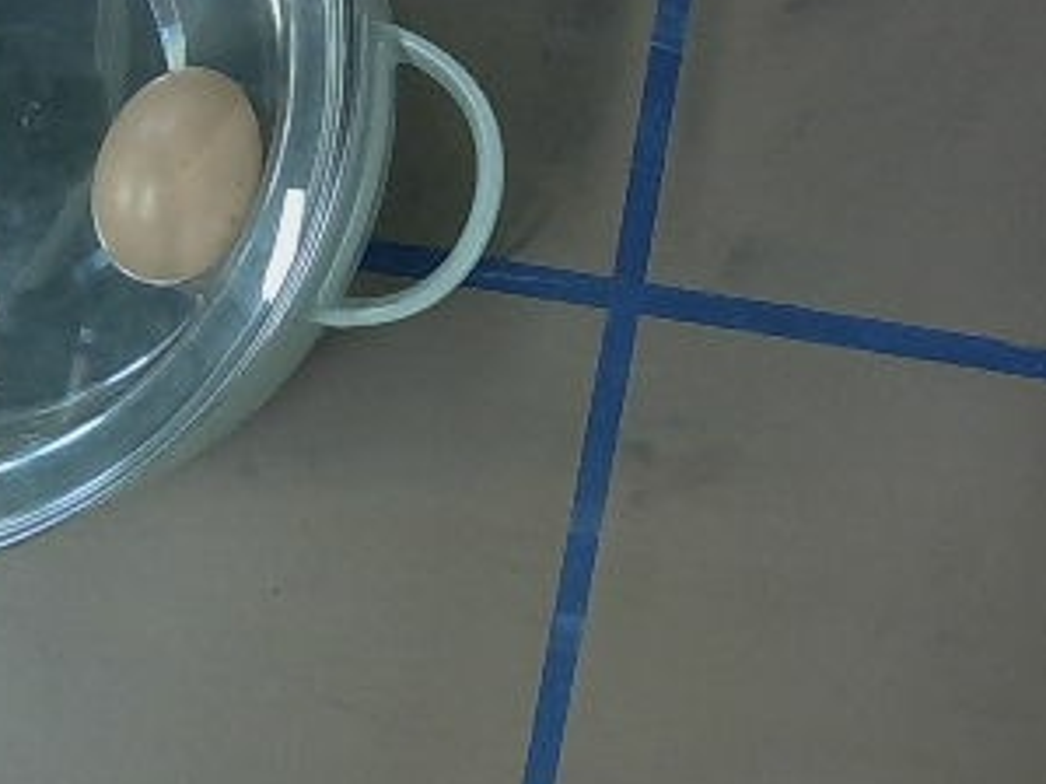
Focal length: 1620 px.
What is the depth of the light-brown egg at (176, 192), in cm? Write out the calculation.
Actual span: about 5.6 cm
Opposite edges: (176, 71), (176, 281)
Span in pixels = 281 - 71 = 210 px
Distance = focal length * actual span / span in pixels = 1620 * 5.6 / 210 = 43.2 cm
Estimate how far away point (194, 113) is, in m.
0.425
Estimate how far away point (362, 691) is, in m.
0.509
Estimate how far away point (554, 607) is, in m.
0.505
